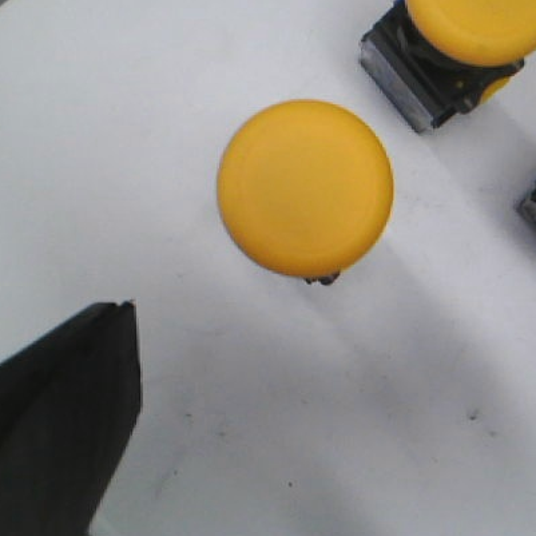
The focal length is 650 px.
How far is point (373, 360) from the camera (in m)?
0.210
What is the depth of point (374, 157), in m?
0.142
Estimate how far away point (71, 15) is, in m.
0.214
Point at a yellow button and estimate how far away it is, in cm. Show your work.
Pixel: (305, 174)
Endpoints: (305, 100), (305, 277)
Span in pixels = 277 - 100 = 177 px
Actual span ≈ 3.8 cm
Depth = focal length * actual span / span in pixels = 650 * 3.8 / 177 = 14.0 cm
